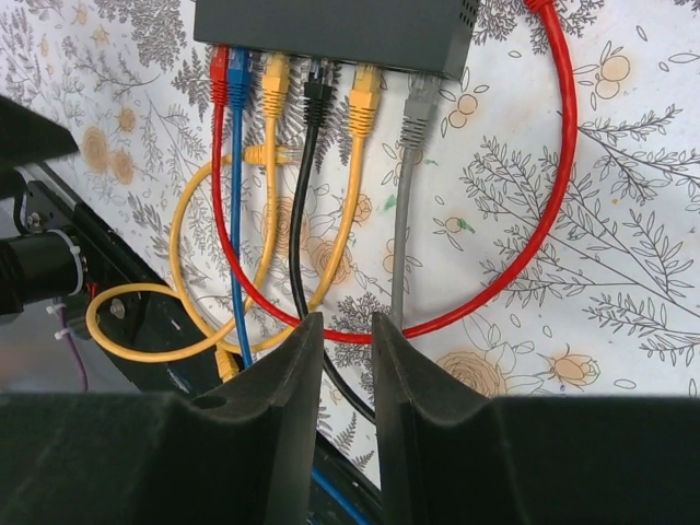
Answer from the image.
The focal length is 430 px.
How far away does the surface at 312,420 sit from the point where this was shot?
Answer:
about 107 millimetres
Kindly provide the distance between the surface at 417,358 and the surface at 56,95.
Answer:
about 439 millimetres
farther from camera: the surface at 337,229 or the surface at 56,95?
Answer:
the surface at 56,95
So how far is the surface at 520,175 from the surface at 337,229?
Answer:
about 107 millimetres
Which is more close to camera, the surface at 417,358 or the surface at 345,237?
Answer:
the surface at 417,358
